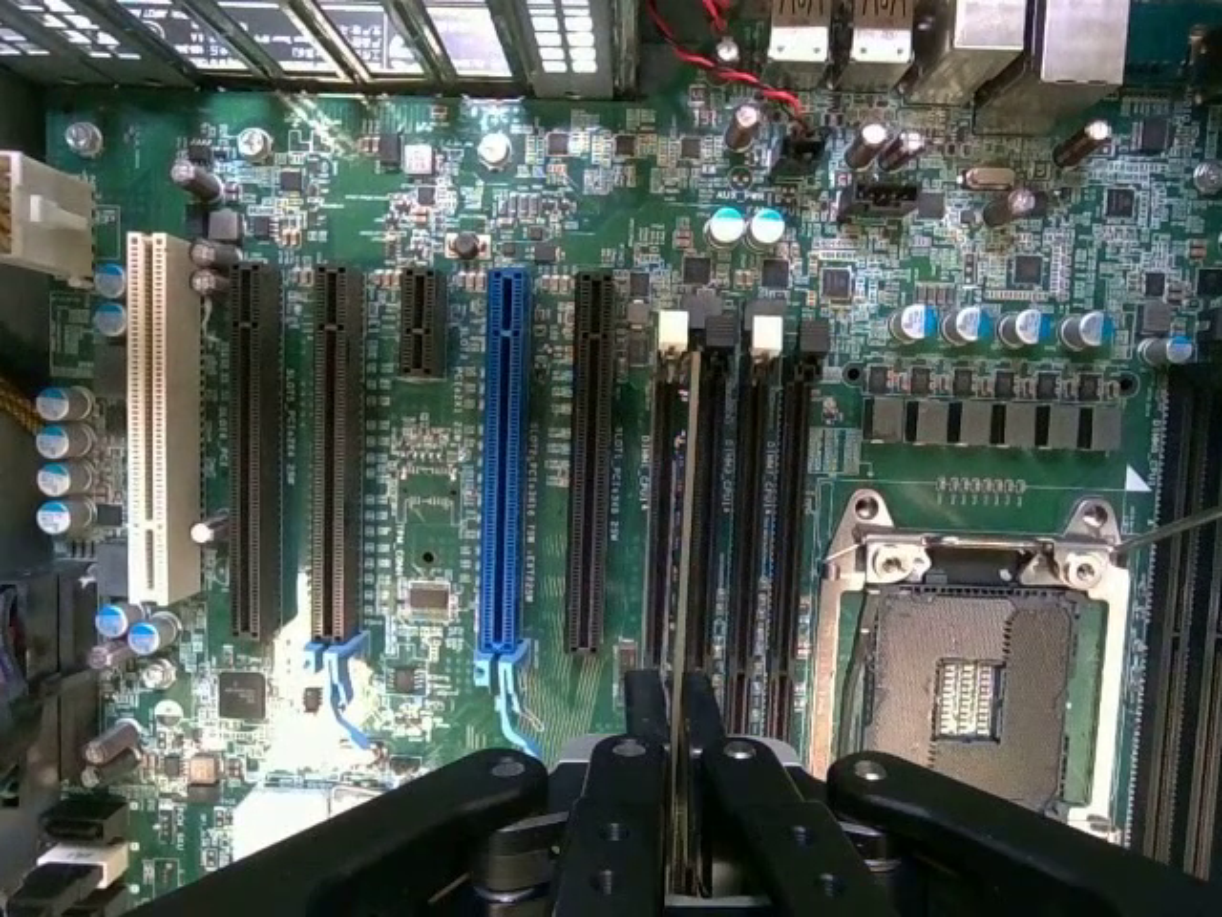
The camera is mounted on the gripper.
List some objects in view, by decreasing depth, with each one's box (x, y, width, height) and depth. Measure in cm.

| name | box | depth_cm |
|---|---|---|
| white slot connector | [38, 842, 92, 46] | 18.7 |
| silver capacitor | [82, 718, 61, 48] | 18.7 |
| black expansion slot | [1132, 365, 90, 514] | 18.5 |
| silver capacitor | [36, 422, 61, 38] | 17.7 |
| black expansion slot | [724, 357, 47, 377] | 17.6 |
| black expansion slot | [227, 262, 57, 376] | 17.6 |
| silver capacitor | [34, 386, 61, 36] | 17.6 |
| blue expansion slot | [477, 267, 54, 390] | 17.5 |
| black expansion slot | [565, 271, 50, 382] | 17.3 |
| black expansion slot | [399, 267, 50, 113] | 17.2 |
| black expansion slot | [309, 266, 56, 374] | 17.2 |
| silver capacitor | [1058, 311, 48, 41] | 17.1 |
| silver capacitor | [189, 239, 52, 30] | 17.0 |
| silver capacitor | [170, 159, 53, 45] | 17.0 |
| white slot connector | [126, 233, 74, 373] | 16.9 |
| black expansion slot | [766, 352, 53, 389] | 16.9 |
| silver capacitor | [981, 187, 56, 40] | 16.6 |
| silver capacitor | [724, 103, 40, 50] | 16.6 |
| silver capacitor | [844, 122, 46, 48] | 16.6 |
| white slot connector | [0, 151, 94, 134] | 16.3 |

